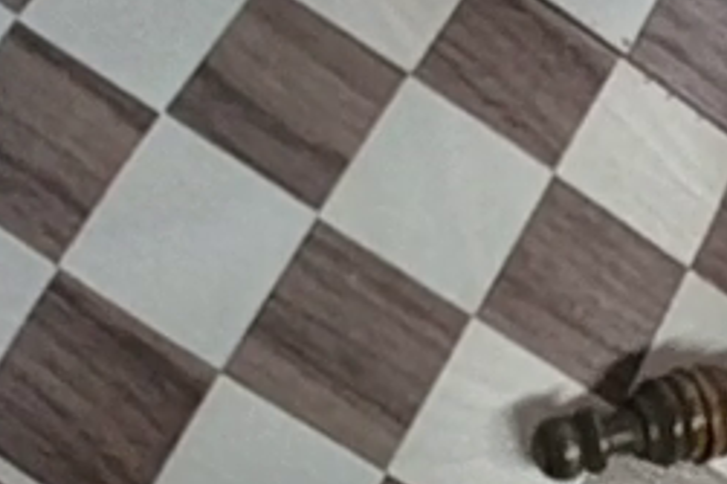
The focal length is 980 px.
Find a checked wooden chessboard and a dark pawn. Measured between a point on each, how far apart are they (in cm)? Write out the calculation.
Checked wooden chessboard: at (366, 33), depth ~ 16.3 cm
Dark pawn: at (687, 412), depth ~ 15.9 cm
Gap across the image ~ 8.4 cm
Depth gap = 16.3 - 15.9 = 0.4 cm
Distance = sqrt(gap across the image**2 + depth gap**2) = sqrt(8.4**2 + 0.4**2) = 8.4 cm
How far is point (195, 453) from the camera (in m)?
0.14
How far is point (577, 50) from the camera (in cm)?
17.6
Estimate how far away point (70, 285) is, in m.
0.14
